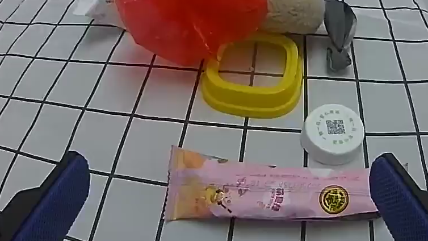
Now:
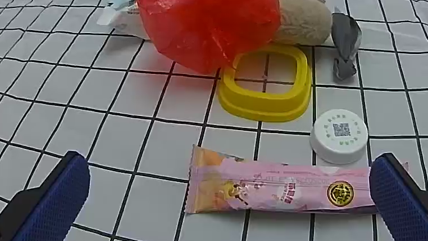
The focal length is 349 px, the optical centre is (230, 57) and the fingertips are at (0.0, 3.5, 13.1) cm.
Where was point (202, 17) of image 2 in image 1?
[181, 4]
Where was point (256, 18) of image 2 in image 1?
[240, 5]
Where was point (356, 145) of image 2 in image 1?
[351, 144]
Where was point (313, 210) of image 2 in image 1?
[303, 218]
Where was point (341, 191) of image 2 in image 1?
[334, 197]
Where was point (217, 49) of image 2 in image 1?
[199, 39]
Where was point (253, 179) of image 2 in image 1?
[237, 184]
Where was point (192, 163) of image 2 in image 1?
[171, 166]
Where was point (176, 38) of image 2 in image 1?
[154, 28]
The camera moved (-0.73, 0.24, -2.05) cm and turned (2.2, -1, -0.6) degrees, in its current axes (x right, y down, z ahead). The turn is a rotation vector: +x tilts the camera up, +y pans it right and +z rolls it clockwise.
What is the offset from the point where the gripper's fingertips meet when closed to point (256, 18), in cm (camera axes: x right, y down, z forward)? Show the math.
In image 1: (240, 5)
Lens distortion: small
Without the rotation = (240, 5) rotated by (-2.2, 1, 0.6) degrees = (247, 19)
Parallax in x = 247 − 256 = -9 px, too small to triangulate
Estimated depth ≈ 23.6 cm
Right of the camera = (x − centre x) × depth ÷ focal length = (256 − 230) × 23.6 ÷ 349 = 1.8 cm
Down from the camera = (y − centre y) × depth ÷ focal length = (18 − 57) × 23.6 ÷ 349 = -2.6 cm
From the fingertips = (right, down, depth) − fingertips = (1.8, -2.6, 23.6) − (0.0, 3.5, 13.1) = (1.8, -6.1, 10.5) cm
Between the fingers? no
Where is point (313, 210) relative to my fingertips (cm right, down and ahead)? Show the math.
In image 1: (303, 218)
Lens distortion: large, but it has little effect on this depth
Without the rotation = (303, 218) rotated by (-2.2, 1, 0.6) degrees = (309, 236)
Parallax in y = 236 − 210 = 26 px
Pixels from centre = 236 − 57 = 179 px
Depth = (focal length × move down − pixels from centre × move ahead) ÷ parallax = (349 × 0.24 − 179 × (-2.05)) ÷ 26 = (83.76 − (-366.95)) ÷ 26 = 450.71 ÷ 26 = 17.3 cm
Right of the camera ≈ 4.5 cm
Down from the camera ≈ 8.3 cm
From the fingertips = (right, down, depth) − fingertips = (4.5, 8.3, 17.3) − (0.0, 3.5, 13.1) = (4.5, 4.8, 4.2) cm
Between the fingers? no
